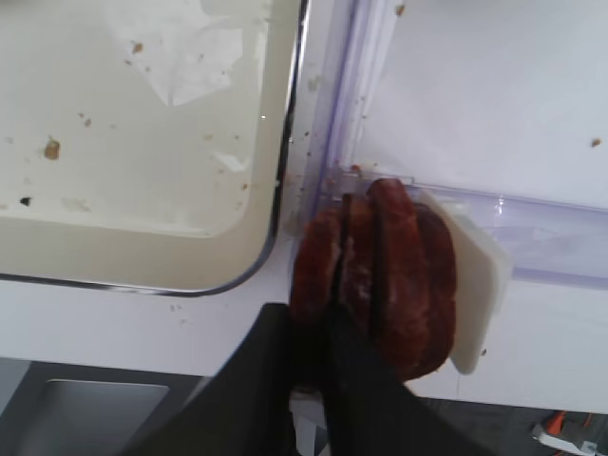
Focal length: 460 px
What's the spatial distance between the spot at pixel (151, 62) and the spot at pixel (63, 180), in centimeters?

It's about 5.4 centimeters.

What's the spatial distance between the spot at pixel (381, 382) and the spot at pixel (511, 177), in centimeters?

It's about 12.2 centimeters.

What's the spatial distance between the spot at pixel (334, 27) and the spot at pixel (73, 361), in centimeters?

It's about 17.5 centimeters.

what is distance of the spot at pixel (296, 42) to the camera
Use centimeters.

I'd estimate 14.9 centimeters.

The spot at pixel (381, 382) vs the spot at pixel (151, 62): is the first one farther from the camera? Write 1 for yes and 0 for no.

0

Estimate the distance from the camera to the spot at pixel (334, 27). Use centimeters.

15.2 centimeters or so.

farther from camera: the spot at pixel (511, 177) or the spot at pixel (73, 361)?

Farther: the spot at pixel (73, 361)

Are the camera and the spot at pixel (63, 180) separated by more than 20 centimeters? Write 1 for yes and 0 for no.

0

